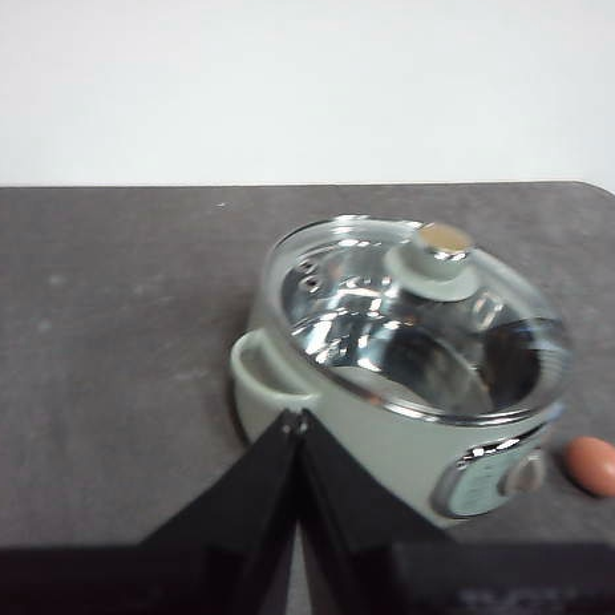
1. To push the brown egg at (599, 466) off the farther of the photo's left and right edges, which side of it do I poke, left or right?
right
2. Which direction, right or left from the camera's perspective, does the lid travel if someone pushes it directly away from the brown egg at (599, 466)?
left
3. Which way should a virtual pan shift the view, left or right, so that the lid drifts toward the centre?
right
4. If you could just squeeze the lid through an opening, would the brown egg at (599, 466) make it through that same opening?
yes
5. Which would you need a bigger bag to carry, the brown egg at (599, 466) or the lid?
the lid
